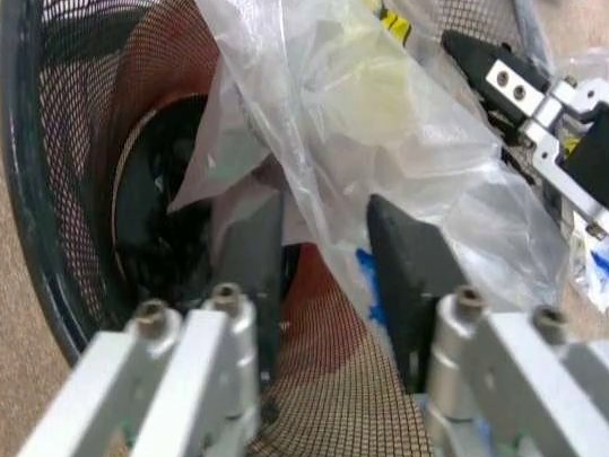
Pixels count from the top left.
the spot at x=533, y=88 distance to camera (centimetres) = 18.3
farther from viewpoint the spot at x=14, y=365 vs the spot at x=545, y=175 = spot at x=14, y=365
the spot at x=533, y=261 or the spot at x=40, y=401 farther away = spot at x=40, y=401
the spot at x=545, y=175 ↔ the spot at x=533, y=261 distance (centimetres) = 3.5
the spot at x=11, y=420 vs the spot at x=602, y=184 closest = spot at x=602, y=184
